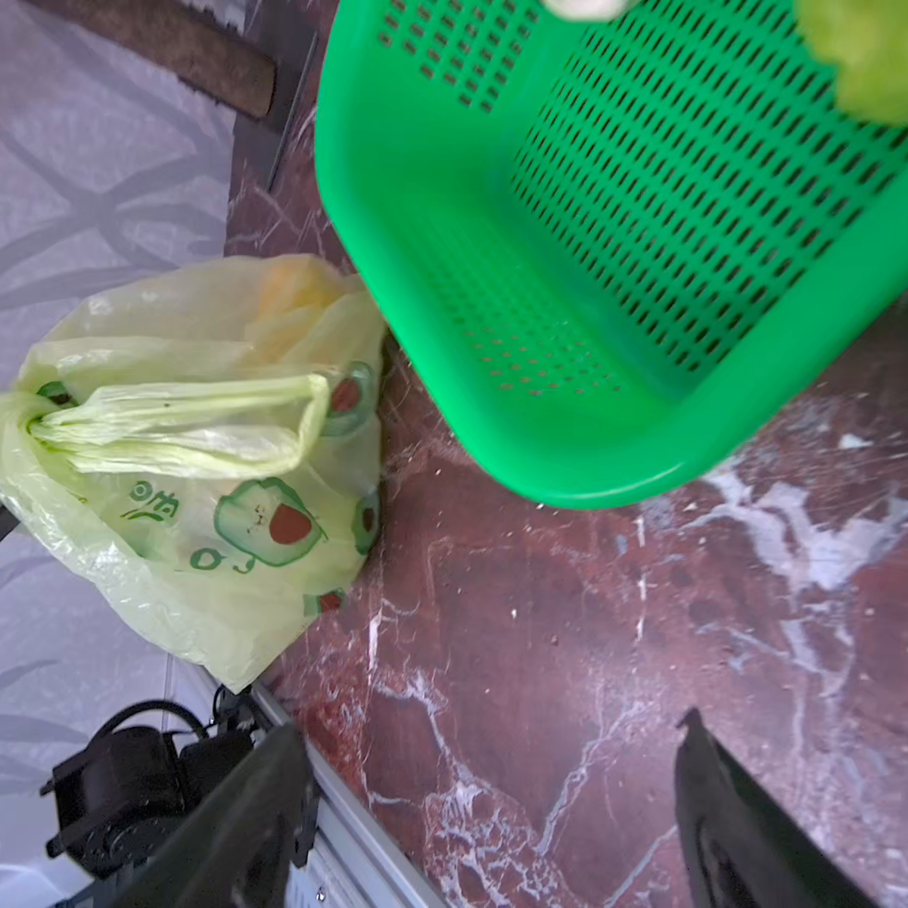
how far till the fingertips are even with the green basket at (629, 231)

~19.5 cm

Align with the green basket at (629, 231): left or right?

Right

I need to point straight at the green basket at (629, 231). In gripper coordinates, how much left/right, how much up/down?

Right by 6.6 cm, then up by 6.9 cm

